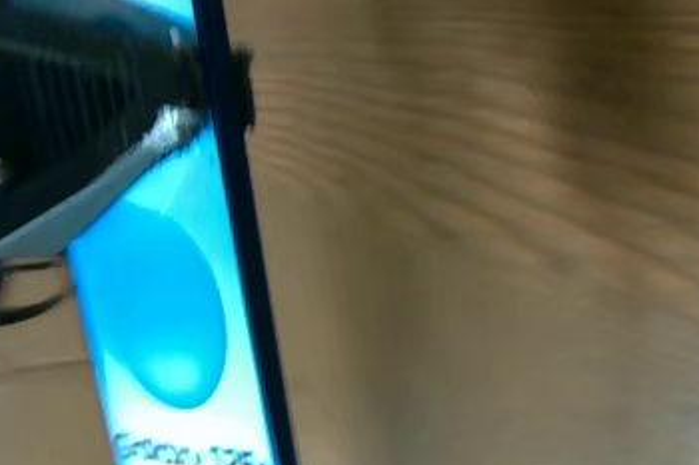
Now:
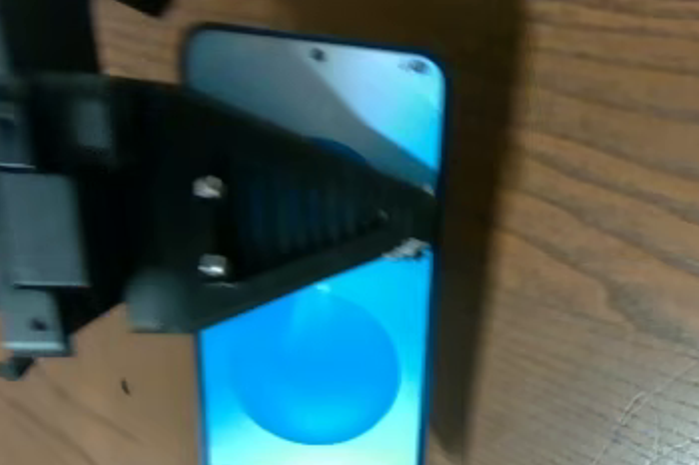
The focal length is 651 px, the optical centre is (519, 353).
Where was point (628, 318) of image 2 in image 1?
out of view
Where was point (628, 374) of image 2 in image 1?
out of view
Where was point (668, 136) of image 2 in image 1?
out of view
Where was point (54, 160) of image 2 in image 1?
moved
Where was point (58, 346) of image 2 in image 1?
moved
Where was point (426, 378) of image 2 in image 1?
moved
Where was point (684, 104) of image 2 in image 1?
out of view
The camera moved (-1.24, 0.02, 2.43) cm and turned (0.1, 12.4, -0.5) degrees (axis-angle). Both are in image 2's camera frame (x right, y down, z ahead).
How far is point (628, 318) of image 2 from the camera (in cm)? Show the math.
In image 1: out of view, so can't triangulate
Depth by eye ≈ 20.2 cm
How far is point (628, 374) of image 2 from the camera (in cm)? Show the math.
In image 1: out of view, so can't triangulate
Depth by eye ≈ 20.5 cm
